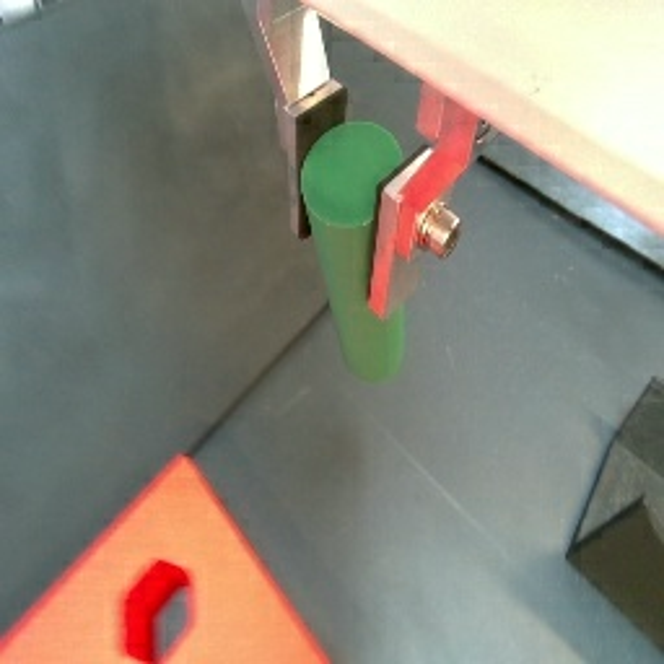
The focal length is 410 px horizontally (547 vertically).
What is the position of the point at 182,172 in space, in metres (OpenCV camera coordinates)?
(-0.092, -0.079, 0.263)

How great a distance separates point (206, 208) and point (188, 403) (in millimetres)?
98

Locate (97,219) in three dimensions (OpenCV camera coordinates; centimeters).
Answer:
(-13.3, -5.1, 23.6)

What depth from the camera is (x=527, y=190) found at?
1.308ft

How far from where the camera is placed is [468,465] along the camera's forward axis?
0.28 m

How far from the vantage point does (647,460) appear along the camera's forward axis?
0.27 metres

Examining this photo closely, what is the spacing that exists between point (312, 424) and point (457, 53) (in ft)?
0.78

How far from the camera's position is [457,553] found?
24.9cm

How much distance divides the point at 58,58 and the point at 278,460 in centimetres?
22.1

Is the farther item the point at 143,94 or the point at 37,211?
the point at 143,94

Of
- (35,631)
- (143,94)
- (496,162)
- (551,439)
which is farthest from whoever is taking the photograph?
(496,162)

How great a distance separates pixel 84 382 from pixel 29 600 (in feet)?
0.31

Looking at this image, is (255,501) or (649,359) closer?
(255,501)

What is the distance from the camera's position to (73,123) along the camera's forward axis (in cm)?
22.9

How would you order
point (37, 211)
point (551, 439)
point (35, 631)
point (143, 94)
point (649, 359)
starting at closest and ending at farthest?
1. point (35, 631)
2. point (37, 211)
3. point (143, 94)
4. point (551, 439)
5. point (649, 359)

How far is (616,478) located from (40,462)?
0.35 m

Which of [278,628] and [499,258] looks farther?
[499,258]

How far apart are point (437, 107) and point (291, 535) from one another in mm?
213

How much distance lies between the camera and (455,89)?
72 mm

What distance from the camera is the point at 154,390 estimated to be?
0.26 m

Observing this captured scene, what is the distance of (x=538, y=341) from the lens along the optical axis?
0.32m

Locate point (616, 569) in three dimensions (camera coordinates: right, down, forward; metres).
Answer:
(0.160, 0.097, 0.221)

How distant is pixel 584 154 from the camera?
0.06 meters
